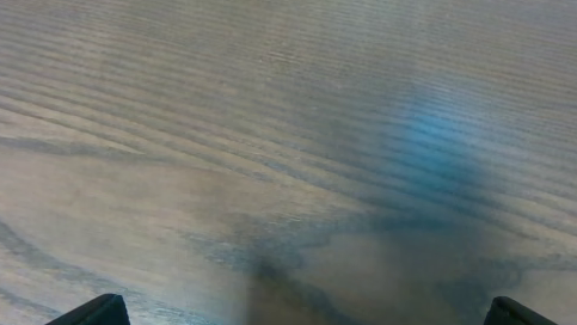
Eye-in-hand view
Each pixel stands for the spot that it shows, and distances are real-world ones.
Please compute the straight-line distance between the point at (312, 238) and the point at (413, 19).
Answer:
6.0 inches
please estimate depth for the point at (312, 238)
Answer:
7.3 inches
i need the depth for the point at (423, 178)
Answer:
7.7 inches
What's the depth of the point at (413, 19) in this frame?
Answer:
9.5 inches
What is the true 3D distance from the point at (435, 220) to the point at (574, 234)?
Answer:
2.6 inches
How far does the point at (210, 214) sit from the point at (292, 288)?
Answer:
2.1 inches
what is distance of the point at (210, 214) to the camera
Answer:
7.6 inches
